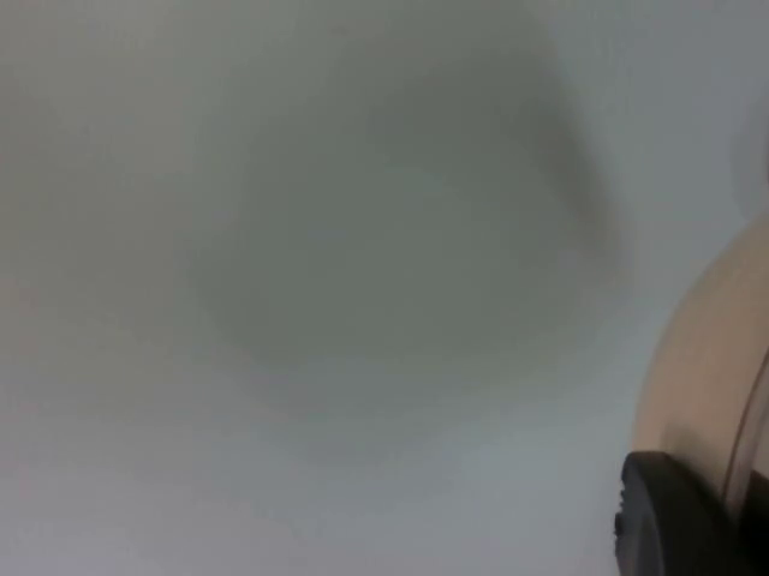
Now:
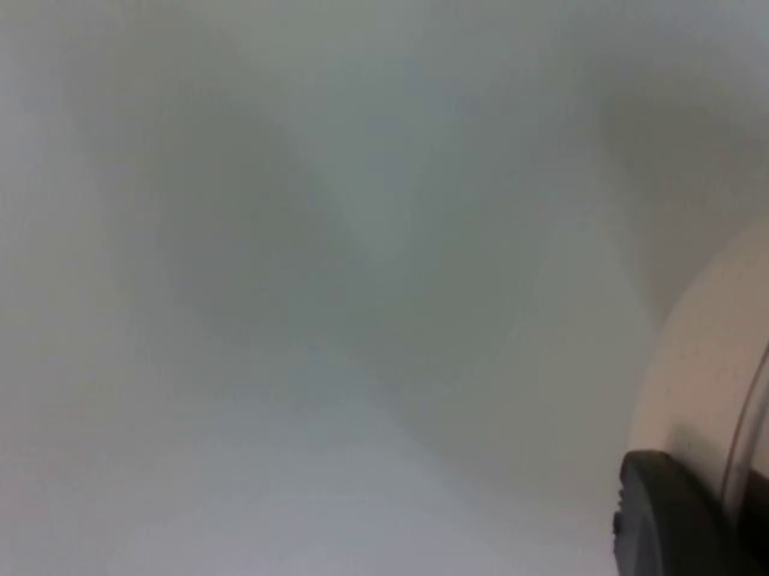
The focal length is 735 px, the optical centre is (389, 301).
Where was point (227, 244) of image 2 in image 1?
[246, 369]
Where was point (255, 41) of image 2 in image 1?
[289, 199]
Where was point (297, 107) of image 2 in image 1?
[319, 257]
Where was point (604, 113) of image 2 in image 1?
[560, 285]
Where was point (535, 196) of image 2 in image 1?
[504, 344]
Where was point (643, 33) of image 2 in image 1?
[592, 227]
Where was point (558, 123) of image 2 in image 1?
[525, 289]
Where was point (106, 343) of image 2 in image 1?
[122, 455]
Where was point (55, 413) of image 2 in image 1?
[64, 519]
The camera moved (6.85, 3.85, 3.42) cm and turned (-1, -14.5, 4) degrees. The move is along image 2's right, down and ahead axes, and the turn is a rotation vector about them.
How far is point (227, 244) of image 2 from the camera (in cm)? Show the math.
Same point in image 1: (246, 369)
Lens distortion: small
Corrected for the turn = (246, 369) rotated by (1, 14.5, -4) degrees = (438, 358)
Parallax in x = 438 - 227 = 211 px
Pixels from centre = 438 - 389 = 49 px
Depth = (focal length * move right - pixels from centre * move ahead) / parallax = (735 * 6.85 - 49 * 3.42) / 211 = (5034.75 - 167.58) / 211 = 4867.17 / 211 = 23.1 cm
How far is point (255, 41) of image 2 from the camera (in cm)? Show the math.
Same point in image 1: (289, 199)
Lens distortion: small
Corrected for the turn = (289, 199) rotated by (1, 14.5, -4) degrees = (469, 187)
Parallax in x = 469 - 255 = 214 px
Pixels from centre = 469 - 389 = 80 px
Depth = (focal length * move right - pixels from centre * move ahead) / parallax = (735 * 6.85 - 80 * 3.42) / 214 = (5034.75 - 273.6) / 214 = 4761.15 / 214 = 22.2 cm
